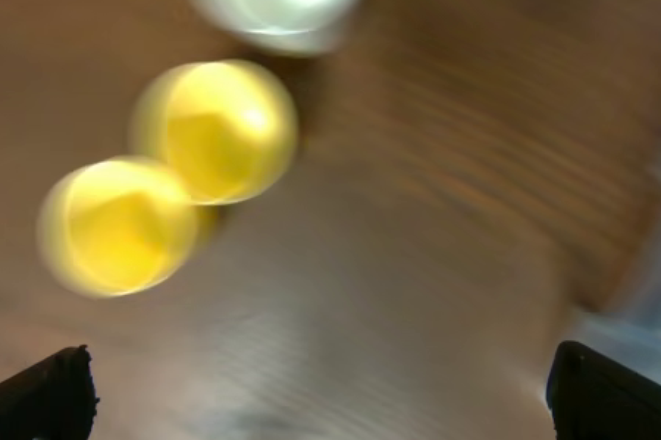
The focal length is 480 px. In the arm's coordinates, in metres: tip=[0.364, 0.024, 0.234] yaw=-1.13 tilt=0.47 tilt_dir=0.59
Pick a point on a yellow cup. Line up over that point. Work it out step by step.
Yellow cup: at (215, 112)
Where the gripper would land: (337, 251)
Offset right in the picture ≈ -0.074 m
Offset up in the picture ≈ 0.089 m
Picture right, in the arm's axes = (cos(yaw), sin(yaw)) = (cos(-1.13), sin(-1.13)) = (0.427, -0.904)
Picture up, in the arm's axes = (-sin(yaw), cos(yaw)) = (0.904, 0.427)
Move = offset right × picture right + offset up × picture up = -0.074 × (0.427, -0.904) + 0.089 × (0.904, 0.427) = (0.049, 0.105) m
Goal = tip + move = (0.364, 0.024) + (0.049, 0.105) = (0.413, 0.129) m
Distance to move = √(0.049² + 0.105²) = 0.116 m
Already lined up (within 0.02 m)? 0.116 ≥ 0.02, so no
